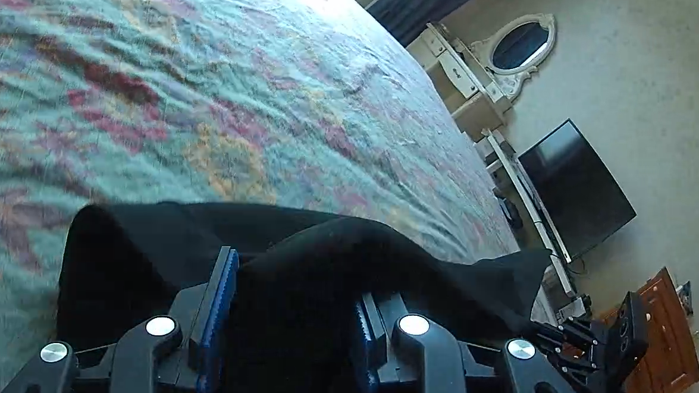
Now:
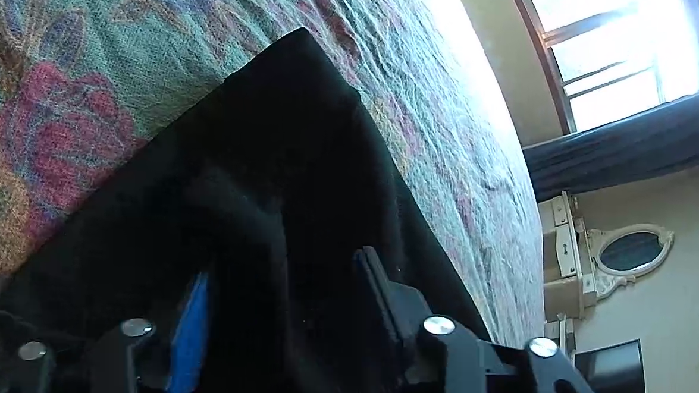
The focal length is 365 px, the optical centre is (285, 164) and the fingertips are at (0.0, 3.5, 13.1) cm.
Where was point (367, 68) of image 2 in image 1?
[172, 102]
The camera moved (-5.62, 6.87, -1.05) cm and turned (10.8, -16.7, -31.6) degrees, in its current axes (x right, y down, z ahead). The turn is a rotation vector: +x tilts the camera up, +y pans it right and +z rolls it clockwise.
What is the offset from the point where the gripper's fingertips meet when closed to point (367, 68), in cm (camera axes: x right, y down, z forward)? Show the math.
In image 1: (172, 102)
Lens distortion: small
Without the rotation = (172, 102) rotated by (-10.8, 16.7, 31.6) degrees = (306, 150)
Disparity in y = 150 - 68 = 82 px
Pixels from centre = 150 - 164 = -14 px
Depth = (focal length × move down - pixels from centre × move ahead) / disparity = (365 × 6.87 - (-14) × (-1.05)) / 82 = (2507.55 - 14.7) / 82 = 2492.85 / 82 = 30.4 cm
Right of the camera ≈ 7.1 cm
Down from the camera ≈ -8.3 cm
From the fingertips = (right, down, depth) - fingertips = (7.1, -8.3, 30.4) - (0.0, 3.5, 13.1) = (7.1, -11.8, 17.3) cm
Between the fingers? no
